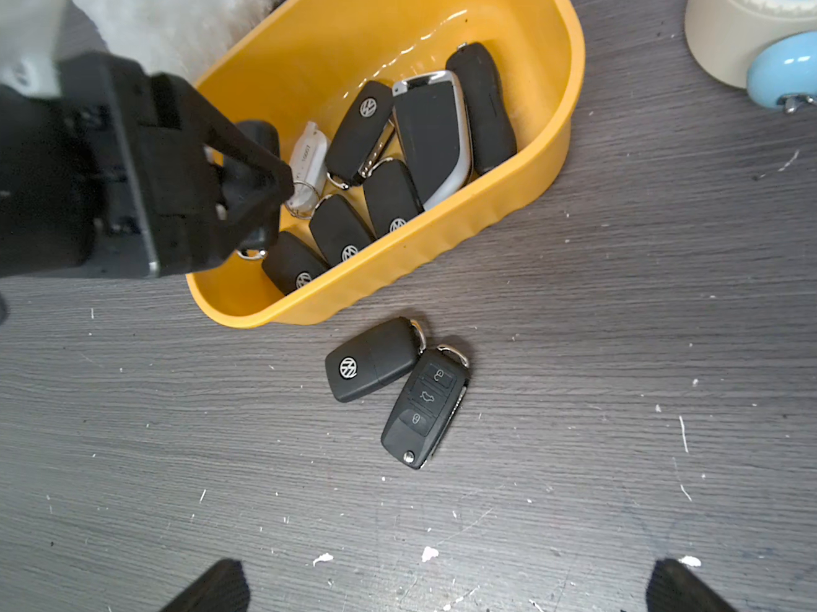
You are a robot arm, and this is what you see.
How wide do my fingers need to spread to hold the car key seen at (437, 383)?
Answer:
3.4 centimeters
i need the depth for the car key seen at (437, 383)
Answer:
24.1 centimeters
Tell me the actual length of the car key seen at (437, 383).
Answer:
7.0 centimeters
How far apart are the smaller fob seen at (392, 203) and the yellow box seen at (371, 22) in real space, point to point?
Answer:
10.3 centimeters
